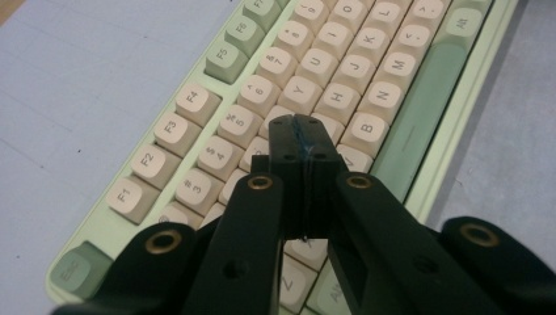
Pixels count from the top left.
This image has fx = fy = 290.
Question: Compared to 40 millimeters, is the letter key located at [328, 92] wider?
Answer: no

